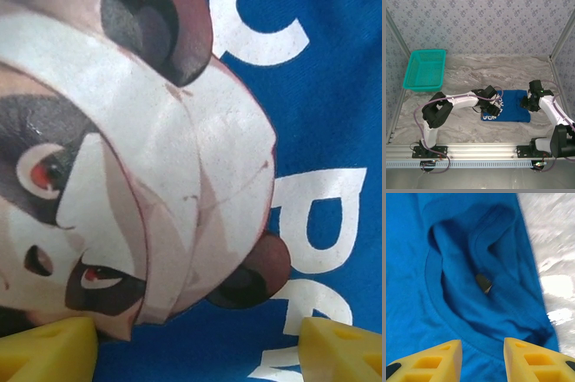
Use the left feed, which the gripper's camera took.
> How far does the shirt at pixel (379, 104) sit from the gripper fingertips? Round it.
about 0.08 m
